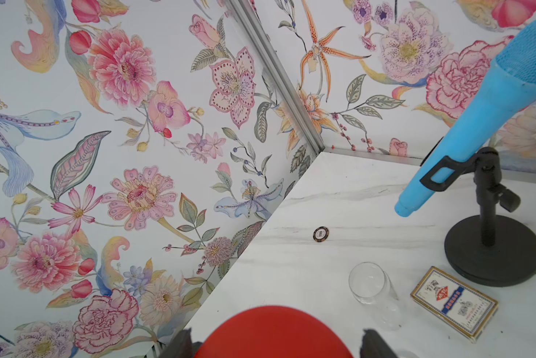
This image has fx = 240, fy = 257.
> Would turning the camera to the right make the blue toy microphone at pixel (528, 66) drift toward the edge of the frame?
No.
> Seen through the back of a slide of this image, which side holds the blue toy microphone, right or left?
Left.
